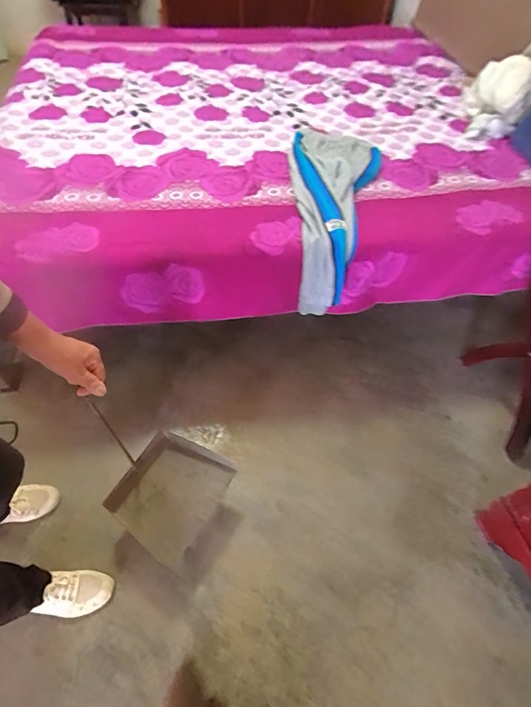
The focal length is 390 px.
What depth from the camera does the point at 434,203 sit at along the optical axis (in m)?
1.237

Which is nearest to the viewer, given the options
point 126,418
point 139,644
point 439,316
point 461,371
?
point 139,644

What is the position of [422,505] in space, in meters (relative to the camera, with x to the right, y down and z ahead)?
(0.461, 0.451, 1.151)

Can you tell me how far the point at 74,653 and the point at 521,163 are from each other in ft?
6.236

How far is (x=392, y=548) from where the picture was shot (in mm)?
1068

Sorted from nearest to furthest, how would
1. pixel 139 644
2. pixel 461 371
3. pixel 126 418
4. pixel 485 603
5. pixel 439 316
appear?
pixel 139 644, pixel 485 603, pixel 126 418, pixel 461 371, pixel 439 316

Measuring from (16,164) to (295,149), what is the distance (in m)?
0.909

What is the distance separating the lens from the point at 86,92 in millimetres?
1504

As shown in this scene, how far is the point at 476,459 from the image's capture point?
1243 mm

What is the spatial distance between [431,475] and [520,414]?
0.369 meters

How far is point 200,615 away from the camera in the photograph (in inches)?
37.62

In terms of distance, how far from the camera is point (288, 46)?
6.240ft

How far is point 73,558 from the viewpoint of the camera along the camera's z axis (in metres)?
1.012

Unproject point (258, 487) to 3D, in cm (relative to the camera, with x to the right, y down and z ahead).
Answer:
(-2.3, 40.3, 115.1)

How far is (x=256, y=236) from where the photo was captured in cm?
108.4

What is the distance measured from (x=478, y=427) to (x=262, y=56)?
200.8 cm

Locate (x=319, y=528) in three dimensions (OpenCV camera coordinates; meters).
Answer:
(0.150, 0.495, 1.087)

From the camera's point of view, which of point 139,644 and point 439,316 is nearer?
point 139,644

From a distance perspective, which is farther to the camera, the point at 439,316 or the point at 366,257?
the point at 439,316

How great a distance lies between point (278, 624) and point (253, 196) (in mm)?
1180

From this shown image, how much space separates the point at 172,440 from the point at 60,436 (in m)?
0.441

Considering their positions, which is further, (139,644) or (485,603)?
(485,603)

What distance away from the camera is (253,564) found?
3.365 ft
